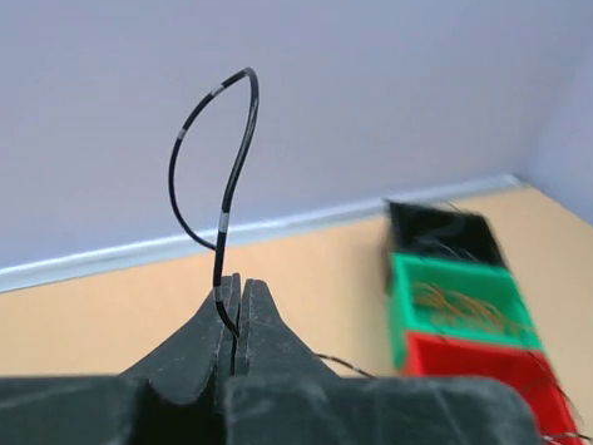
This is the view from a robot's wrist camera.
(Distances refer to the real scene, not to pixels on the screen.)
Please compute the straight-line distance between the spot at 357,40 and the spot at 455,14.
Roughly 15.6 cm

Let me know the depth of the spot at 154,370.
Roughly 7.7 cm

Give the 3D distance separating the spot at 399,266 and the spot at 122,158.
Roughly 35.1 cm

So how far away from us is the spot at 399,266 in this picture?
Roughly 57.9 cm

